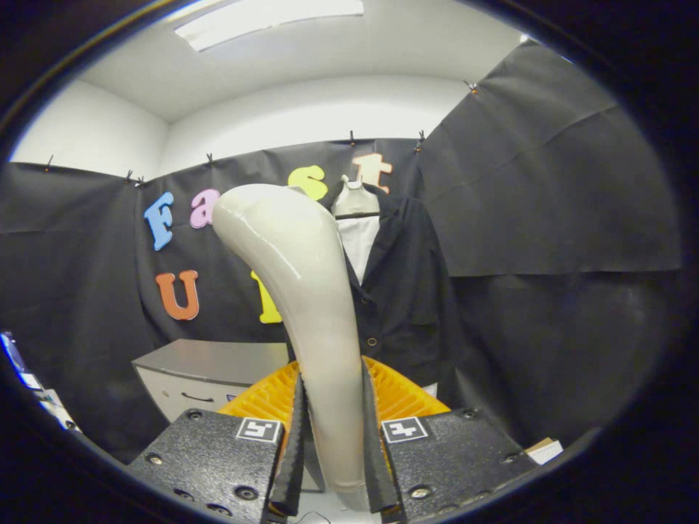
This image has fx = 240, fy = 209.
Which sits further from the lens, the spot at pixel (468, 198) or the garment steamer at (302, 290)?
the spot at pixel (468, 198)
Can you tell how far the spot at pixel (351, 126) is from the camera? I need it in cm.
84.3 cm
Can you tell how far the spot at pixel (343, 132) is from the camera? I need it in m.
0.841 m
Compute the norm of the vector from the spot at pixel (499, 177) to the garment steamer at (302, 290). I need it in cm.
51.1 cm
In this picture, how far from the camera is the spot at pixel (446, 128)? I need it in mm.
529 mm
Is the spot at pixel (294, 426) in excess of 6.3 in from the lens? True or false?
false
